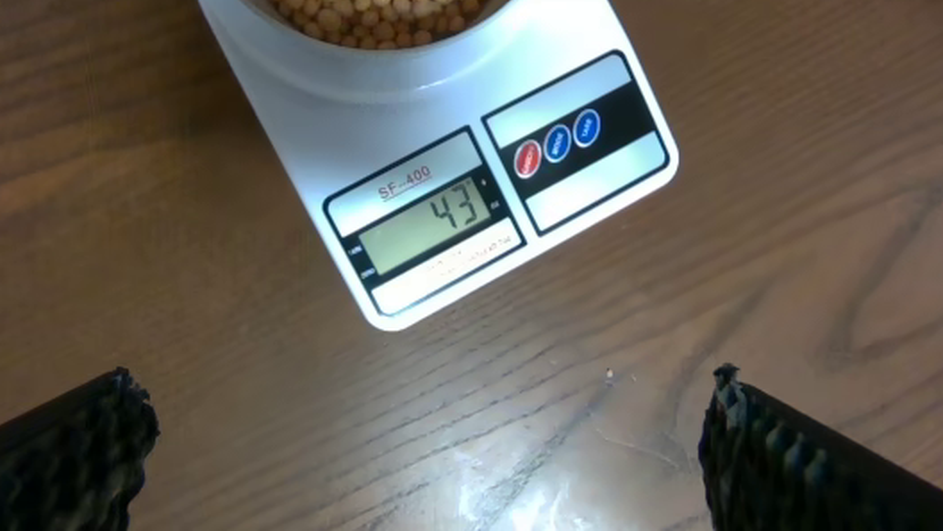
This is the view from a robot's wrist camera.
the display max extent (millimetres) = 51
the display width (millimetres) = 18
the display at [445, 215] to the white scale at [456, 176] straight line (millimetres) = 17
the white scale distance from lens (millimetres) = 237
